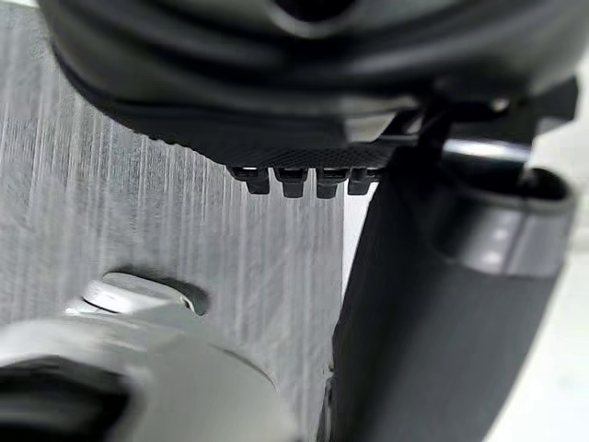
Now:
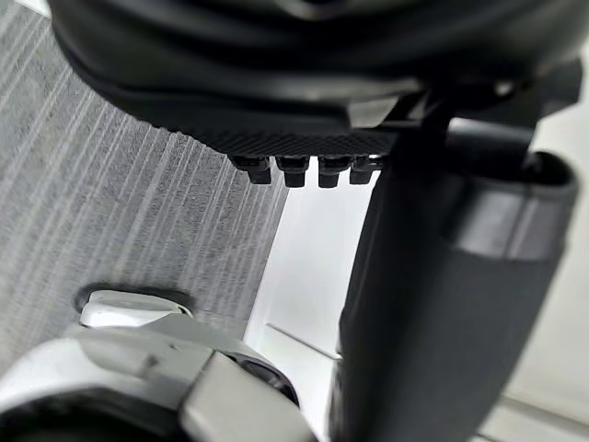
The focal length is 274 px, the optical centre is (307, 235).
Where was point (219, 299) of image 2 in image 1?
[318, 238]
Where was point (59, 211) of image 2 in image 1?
[187, 193]
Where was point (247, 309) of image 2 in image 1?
[340, 242]
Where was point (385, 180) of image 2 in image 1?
on the gripper
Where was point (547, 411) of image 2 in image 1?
out of view
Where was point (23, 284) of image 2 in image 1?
[183, 256]
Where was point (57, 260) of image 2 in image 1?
[200, 232]
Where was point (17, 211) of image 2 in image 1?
[158, 201]
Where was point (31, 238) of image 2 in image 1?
[176, 219]
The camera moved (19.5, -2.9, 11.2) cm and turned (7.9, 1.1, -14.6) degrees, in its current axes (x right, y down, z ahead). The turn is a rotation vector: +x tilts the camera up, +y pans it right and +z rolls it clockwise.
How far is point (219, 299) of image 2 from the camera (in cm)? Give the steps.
In image 1: (318, 238)
Lens distortion: small
With the camera's turn undone = (318, 238) rotated by (-7.9, -1.1, 14.6) degrees = (307, 278)
Disparity in x = 307 - 219 = 88 px
Pixels from centre = 307 - 307 = 0 px
Depth = (focal length * move right - pixels from centre * move ahead) / disparity = (274 * 19.5 - 0 * 11.2) / 88 = (5343 - 0) / 88 = 5343 / 88 = 60.7 cm
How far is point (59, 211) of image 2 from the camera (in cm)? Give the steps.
In image 1: (187, 193)
Lens distortion: small
With the camera's turn undone = (187, 193) rotated by (-7.9, -1.1, 14.6) degrees = (193, 201)
Disparity in x = 193 - 59 = 134 px
Pixels from centre = 193 - 307 = -114 px
Depth = (focal length * move right - pixels from centre * move ahead) / disparity = (274 * 19.5 - (-114) * 11.2) / 134 = (5343 - (-1276.8)) / 134 = 6619.8 / 134 = 49.4 cm
